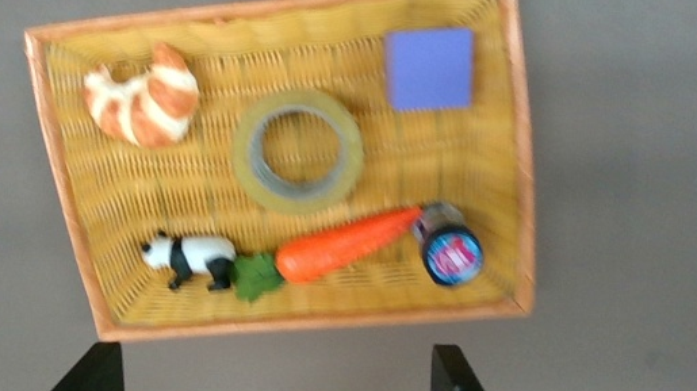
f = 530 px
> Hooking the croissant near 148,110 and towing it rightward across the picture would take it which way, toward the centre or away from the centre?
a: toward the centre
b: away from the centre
a
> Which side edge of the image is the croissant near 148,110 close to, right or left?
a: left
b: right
a
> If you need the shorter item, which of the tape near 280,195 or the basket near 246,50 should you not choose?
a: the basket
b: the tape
a
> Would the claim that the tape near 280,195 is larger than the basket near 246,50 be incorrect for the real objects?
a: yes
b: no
a
